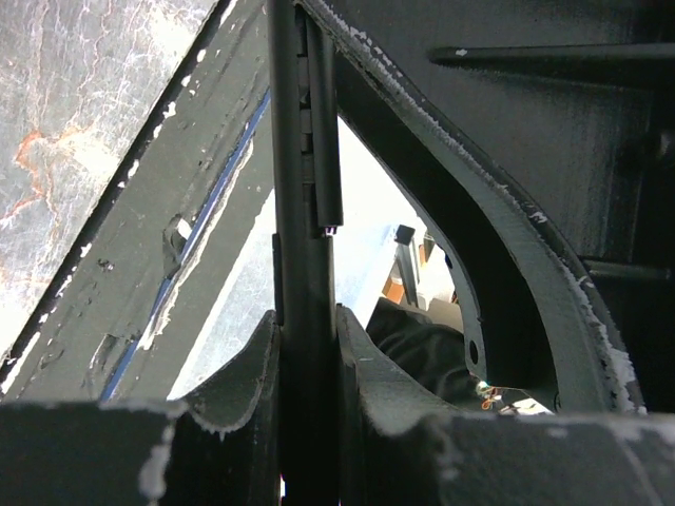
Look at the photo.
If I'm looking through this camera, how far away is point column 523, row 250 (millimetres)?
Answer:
approximately 95 mm
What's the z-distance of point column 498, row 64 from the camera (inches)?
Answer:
approximately 3.5 in
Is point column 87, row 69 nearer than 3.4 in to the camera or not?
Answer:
no
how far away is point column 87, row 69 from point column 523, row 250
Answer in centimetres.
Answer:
approximately 16.5 cm
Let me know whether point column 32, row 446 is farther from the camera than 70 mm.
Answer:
no
